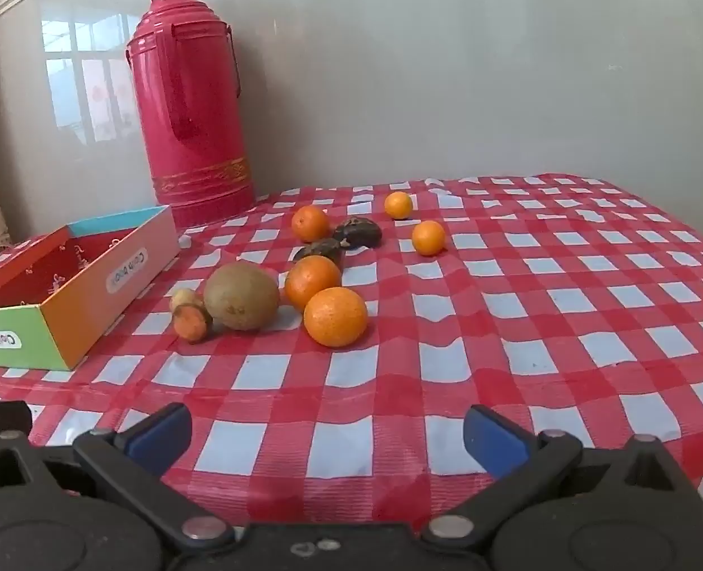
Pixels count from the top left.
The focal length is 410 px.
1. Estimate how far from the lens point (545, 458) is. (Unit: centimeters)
Roughly 7.4 cm.
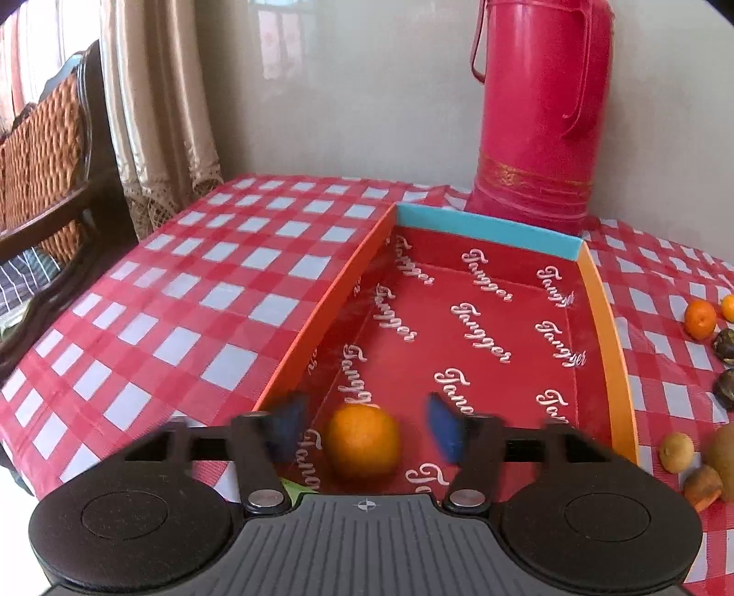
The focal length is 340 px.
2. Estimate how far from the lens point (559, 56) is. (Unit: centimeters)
Roughly 20.6 cm.
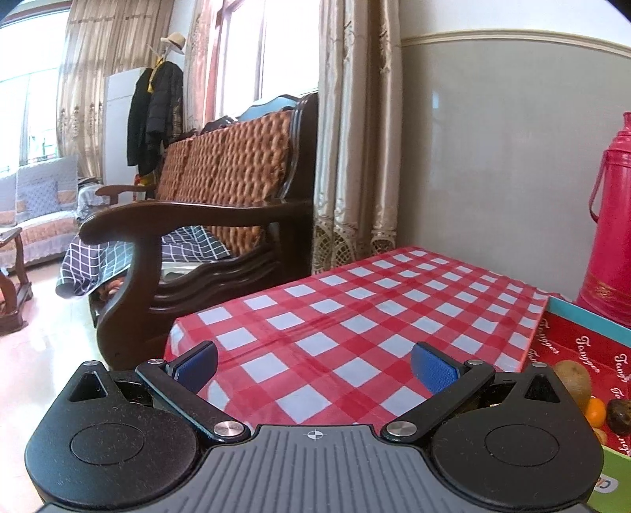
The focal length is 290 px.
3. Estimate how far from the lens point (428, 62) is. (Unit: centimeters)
Roughly 54.3 cm.
